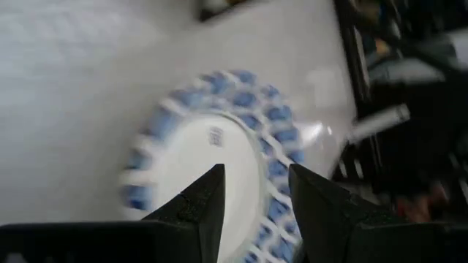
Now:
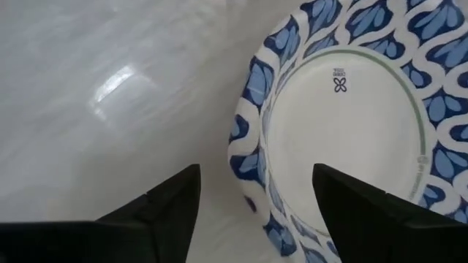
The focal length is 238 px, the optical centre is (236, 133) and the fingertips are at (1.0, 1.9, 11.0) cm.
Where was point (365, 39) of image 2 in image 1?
[240, 112]
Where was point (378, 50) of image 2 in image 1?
[246, 122]
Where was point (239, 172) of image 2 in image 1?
[128, 200]
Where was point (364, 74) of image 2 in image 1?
[234, 136]
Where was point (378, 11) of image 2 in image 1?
[251, 96]
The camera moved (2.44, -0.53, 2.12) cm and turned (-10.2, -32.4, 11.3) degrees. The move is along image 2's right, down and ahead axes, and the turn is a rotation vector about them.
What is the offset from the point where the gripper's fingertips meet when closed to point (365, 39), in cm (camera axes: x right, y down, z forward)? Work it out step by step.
In image 1: (240, 112)
Lens distortion: small
With the camera's turn undone = (240, 112) rotated by (10.2, 32.4, -11.3) degrees = (384, 43)
Shift in x = 384 − 365 = 19 px
Pixels from centre = 384 − 236 = 148 px
Depth = (focal length × move right − pixels from centre × move ahead) ÷ shift = (238 × 2.44 − 148 × 2.12) ÷ 19 = (580.72 − 313.76) ÷ 19 = 266.96 ÷ 19 = 14.1 cm
Right of the camera ≈ 7.8 cm
Down from the camera ≈ -5.7 cm
From the fingertips = (right, down, depth) − fingertips = (7.8, -5.7, 14.1) − (1.0, 1.9, 11.0) = (6.8, -7.6, 3.1) cm
Is that point where the fingertips would close? no
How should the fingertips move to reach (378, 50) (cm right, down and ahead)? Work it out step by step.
In image 1: (246, 122)
Lens distortion: small, but there's too little parallax to triangulate reliably
Depth ≈ 14.9 cm
Right of the camera ≈ 9.0 cm
Down from the camera ≈ -5.3 cm
From the fingertips = (right, down, depth) − fingertips = (9.0, -5.3, 14.9) − (1.0, 1.9, 11.0) = (8.0, -7.2, 3.9) cm
Is that point where the fingertips would close? no
